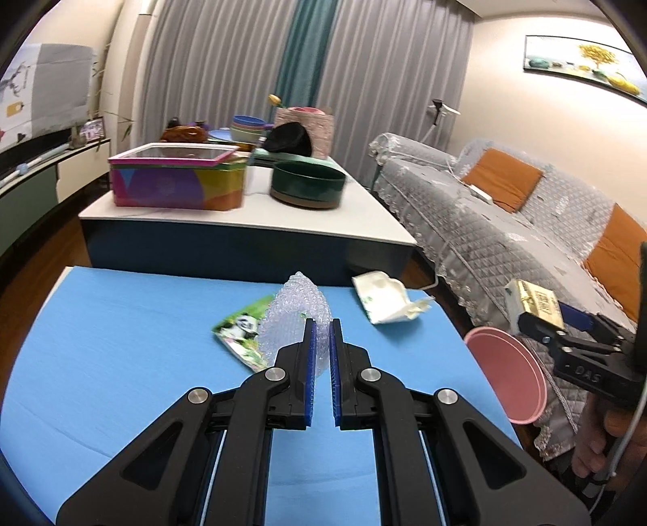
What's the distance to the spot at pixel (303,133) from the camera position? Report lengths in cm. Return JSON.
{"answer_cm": 67.4}
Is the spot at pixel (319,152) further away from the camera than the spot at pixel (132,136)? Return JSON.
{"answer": false}
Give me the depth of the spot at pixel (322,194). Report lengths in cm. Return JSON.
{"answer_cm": 41.3}
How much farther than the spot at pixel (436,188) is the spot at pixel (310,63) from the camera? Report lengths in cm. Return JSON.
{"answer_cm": 43.1}
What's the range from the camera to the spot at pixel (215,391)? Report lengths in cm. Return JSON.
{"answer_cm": 22.3}
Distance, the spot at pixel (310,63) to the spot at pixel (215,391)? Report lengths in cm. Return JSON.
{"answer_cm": 214.9}
